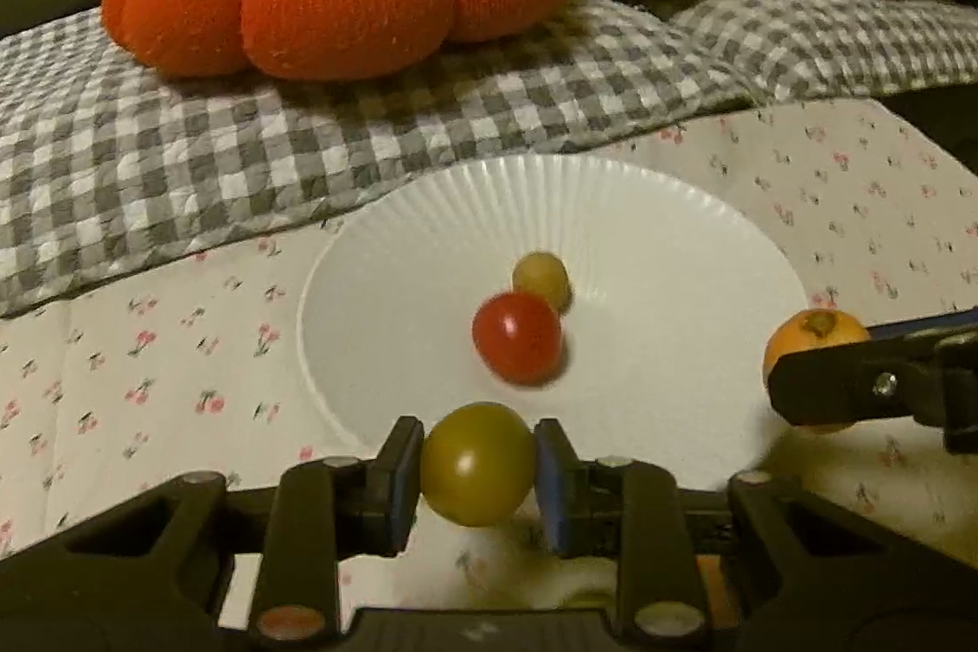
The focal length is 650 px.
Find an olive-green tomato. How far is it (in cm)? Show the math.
Pixel: (480, 450)
Edges: (478, 403), (478, 527)
Span in the image = 527 - 403 = 124 px
True span ≈ 2.8 cm
Depth = focal length · true span / span in the image = 650 · 2.8 / 124 = 14.7 cm
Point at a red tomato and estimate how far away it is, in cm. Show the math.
Pixel: (519, 338)
Edges: (517, 291), (517, 384)
Span in the image = 384 - 291 = 93 px
True span ≈ 3.8 cm
Depth = focal length · true span / span in the image = 650 · 3.8 / 93 = 26.6 cm
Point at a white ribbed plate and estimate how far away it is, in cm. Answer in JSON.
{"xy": [682, 290], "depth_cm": 29.1}
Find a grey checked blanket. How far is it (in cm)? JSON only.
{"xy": [81, 169], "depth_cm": 33.2}
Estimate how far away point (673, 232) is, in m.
0.308
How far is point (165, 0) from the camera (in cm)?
33.1
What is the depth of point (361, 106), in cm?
38.4
